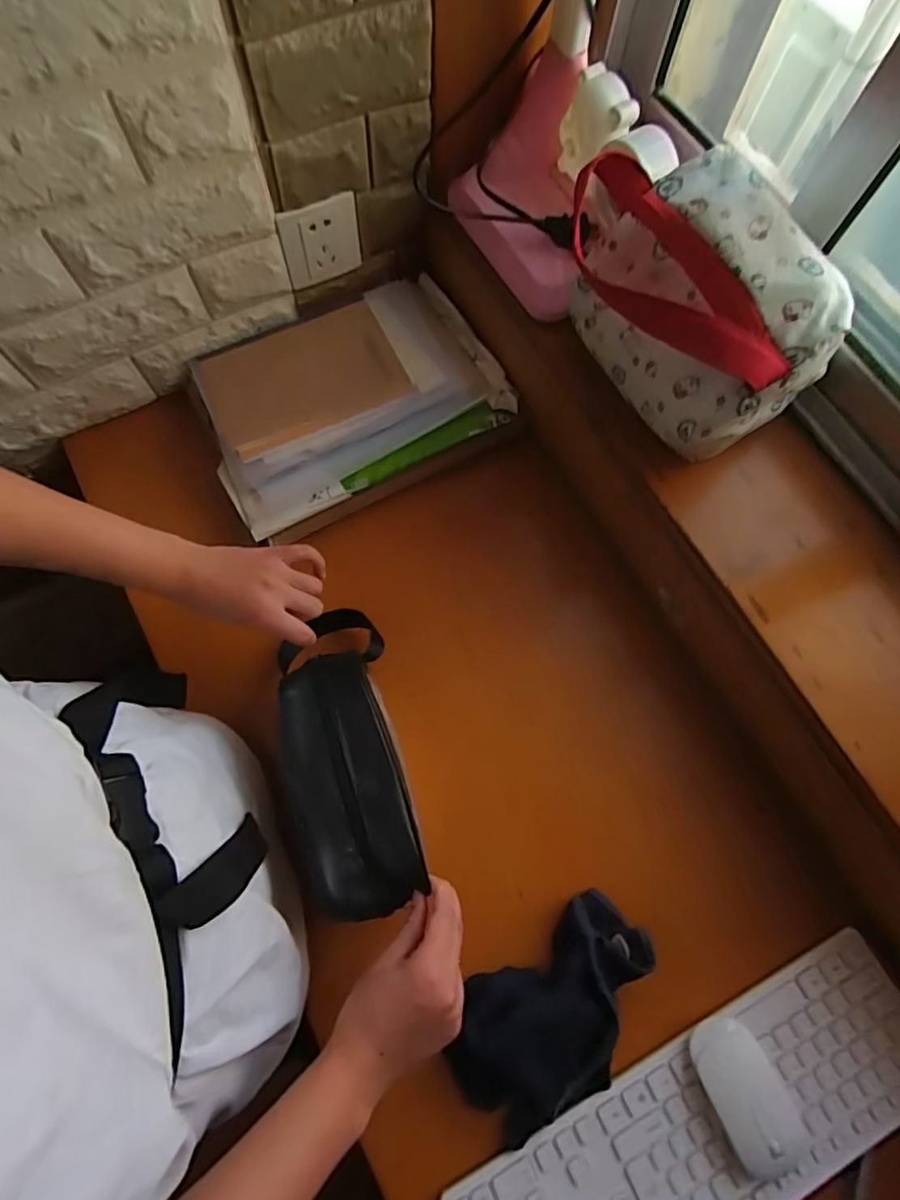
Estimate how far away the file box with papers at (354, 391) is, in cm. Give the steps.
Edges: (218, 477), (483, 344)
Actual size ≈ 34.1 cm
Apparent size = √((483 - 218)² + (477 - 344)²) = 297 px
Focal length ≈ 570 px
Depth = focal length · actual size / apparent size = 570 · 34.1 / 297 = 65.4 cm
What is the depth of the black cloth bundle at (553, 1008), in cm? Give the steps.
Edges: (460, 1092), (652, 943)
Actual size ≈ 20.9 cm
Apparent size = √((652 - 460)² + (1092 - 943)²) = 243 px
Depth = focal length · actual size / apparent size = 570 · 20.9 / 243 = 49.0 cm
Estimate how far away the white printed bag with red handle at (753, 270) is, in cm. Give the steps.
Edges: (595, 172), (787, 406)
Actual size ≈ 25.5 cm
Apparent size = √((787 - 595)² + (406 - 172)²) = 303 px
Depth = focal length · actual size / apparent size = 570 · 25.5 / 303 = 48.0 cm
